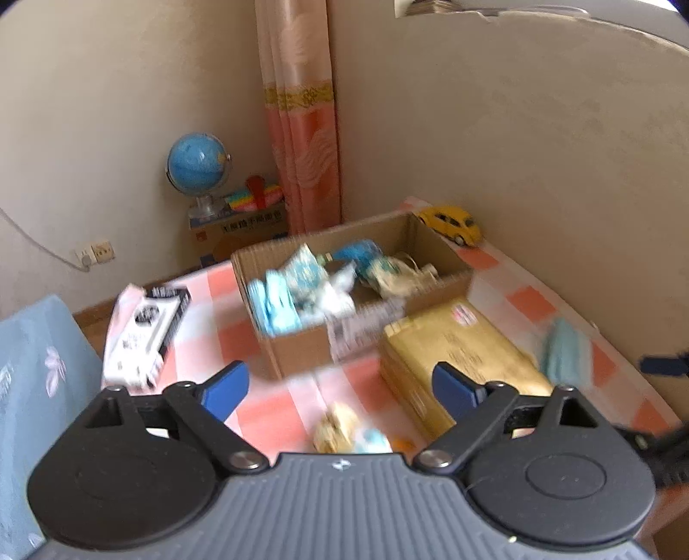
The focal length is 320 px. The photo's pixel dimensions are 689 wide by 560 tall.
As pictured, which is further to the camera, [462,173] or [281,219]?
[281,219]

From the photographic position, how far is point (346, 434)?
22.4 centimetres

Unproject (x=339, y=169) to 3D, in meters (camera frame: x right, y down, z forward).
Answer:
(-0.004, -0.352, 0.891)

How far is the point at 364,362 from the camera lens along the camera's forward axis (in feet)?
1.025

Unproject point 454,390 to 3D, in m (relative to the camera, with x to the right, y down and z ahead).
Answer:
(0.044, 0.039, 0.114)

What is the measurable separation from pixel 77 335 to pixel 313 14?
101.5cm

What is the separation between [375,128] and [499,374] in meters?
0.614

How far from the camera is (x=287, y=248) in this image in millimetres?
363

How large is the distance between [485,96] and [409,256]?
0.267 meters

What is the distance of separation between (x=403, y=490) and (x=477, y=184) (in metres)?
0.495

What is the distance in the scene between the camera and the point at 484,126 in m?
0.393

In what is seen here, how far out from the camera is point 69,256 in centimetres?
94.6

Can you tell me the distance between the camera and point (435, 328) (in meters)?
0.261

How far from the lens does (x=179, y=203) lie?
108.5 centimetres

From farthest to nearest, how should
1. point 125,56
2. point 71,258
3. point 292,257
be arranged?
point 71,258
point 125,56
point 292,257

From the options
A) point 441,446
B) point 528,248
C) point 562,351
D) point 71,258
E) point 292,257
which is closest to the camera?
point 441,446

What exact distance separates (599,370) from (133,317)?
1.858 feet

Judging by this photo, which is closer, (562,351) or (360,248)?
(562,351)

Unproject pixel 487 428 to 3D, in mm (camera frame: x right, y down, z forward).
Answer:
(37, 35, 69)

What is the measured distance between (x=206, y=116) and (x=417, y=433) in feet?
3.793

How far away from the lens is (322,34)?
626 millimetres

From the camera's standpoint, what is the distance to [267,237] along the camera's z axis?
3.538ft

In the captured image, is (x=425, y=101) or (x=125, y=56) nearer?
(x=425, y=101)
